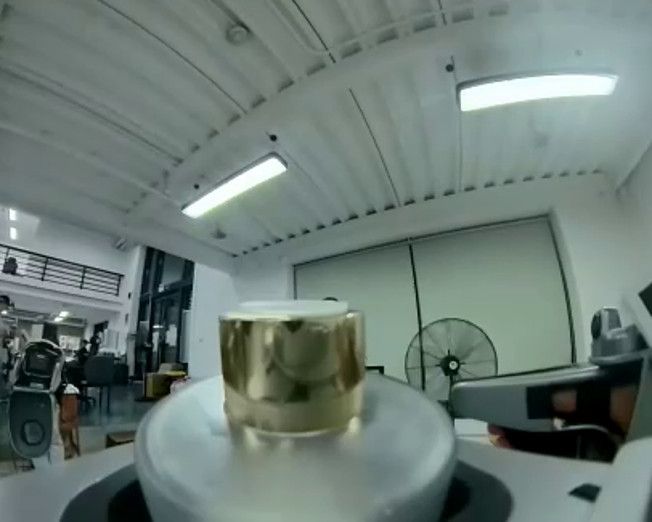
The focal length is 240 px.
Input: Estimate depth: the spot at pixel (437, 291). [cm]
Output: 284.2
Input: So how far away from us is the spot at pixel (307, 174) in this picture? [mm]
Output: 2451
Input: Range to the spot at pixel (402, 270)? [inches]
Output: 122.4
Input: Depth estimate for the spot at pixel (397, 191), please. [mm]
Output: 2810
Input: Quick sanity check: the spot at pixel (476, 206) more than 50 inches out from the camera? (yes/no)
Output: Yes
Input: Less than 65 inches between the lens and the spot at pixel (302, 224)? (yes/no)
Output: No
